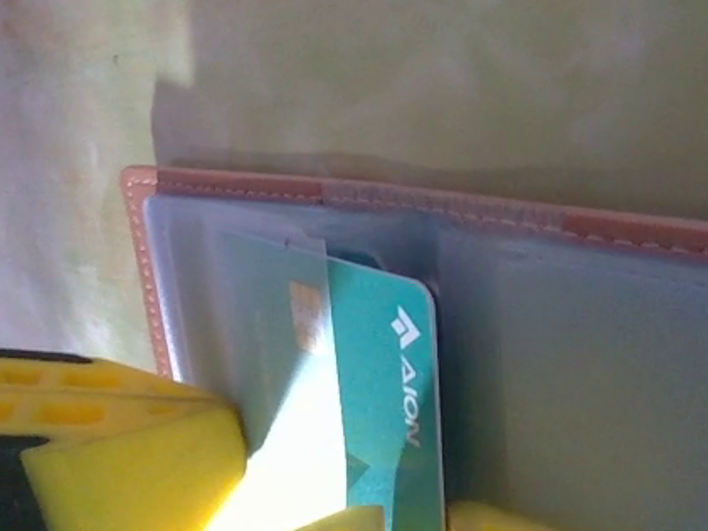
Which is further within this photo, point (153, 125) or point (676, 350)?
point (153, 125)

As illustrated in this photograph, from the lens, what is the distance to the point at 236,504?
145mm

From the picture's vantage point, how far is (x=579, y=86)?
7.2cm

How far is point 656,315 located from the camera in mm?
71

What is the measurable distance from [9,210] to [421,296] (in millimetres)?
178

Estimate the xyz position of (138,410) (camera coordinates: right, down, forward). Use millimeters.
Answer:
(-37, 25, 116)

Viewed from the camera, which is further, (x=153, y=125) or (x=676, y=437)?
(x=153, y=125)

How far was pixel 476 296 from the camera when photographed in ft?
0.290

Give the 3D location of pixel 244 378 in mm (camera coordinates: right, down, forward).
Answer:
(-20, 21, 125)

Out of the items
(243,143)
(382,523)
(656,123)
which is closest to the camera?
(656,123)

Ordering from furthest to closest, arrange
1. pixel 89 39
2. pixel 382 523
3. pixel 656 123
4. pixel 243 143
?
pixel 89 39, pixel 243 143, pixel 382 523, pixel 656 123

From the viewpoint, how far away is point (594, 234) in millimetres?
75

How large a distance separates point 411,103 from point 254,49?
0.034 metres

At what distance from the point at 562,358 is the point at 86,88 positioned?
12.6 centimetres

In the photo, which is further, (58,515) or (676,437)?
(58,515)

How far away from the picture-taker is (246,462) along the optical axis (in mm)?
129

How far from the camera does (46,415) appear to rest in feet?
0.366

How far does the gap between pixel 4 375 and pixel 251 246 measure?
5.5cm

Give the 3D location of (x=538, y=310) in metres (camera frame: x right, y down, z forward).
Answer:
(0.024, 0.006, 0.082)

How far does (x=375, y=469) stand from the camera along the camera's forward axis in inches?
3.85

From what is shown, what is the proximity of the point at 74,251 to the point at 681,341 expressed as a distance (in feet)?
0.535

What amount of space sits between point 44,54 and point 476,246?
0.429 ft

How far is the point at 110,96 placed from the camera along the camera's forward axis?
5.86 inches
